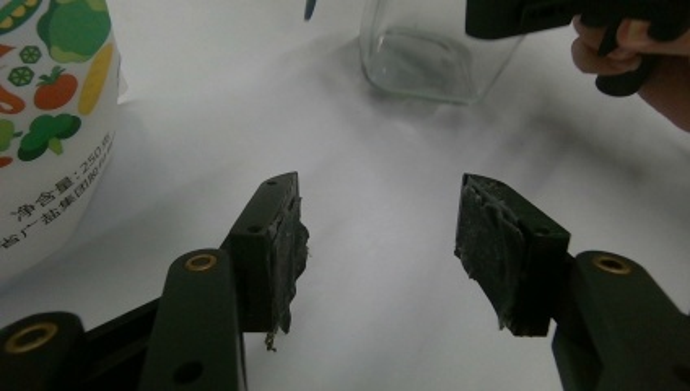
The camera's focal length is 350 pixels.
Who's closer to the camera, the pouch near (x=49, y=123) or the container near (x=432, y=49)?
pouch
distance camera pixel (x=362, y=261)
Give it in cm. Digits only.
15.5
How much greater is the camera distance to pixel (x=682, y=189) than to pixel (x=269, y=281) in cm? Digits only.
19.3
Based on this photo, what's the distance between the pouch near (x=49, y=123) and the container near (x=432, y=49) in cm? Digits only.
21.8
In this photo, does pixel (x=244, y=307) lie less than 3cm from the point the shot was taken from? Return a boolean.
false
Need to know if pixel (x=17, y=228) is further from the camera than pixel (x=684, y=227). Return a boolean.
false
Quick check: how far is pixel (x=362, y=261) from pixel (x=269, y=281) in cm? Digits only.
8.6
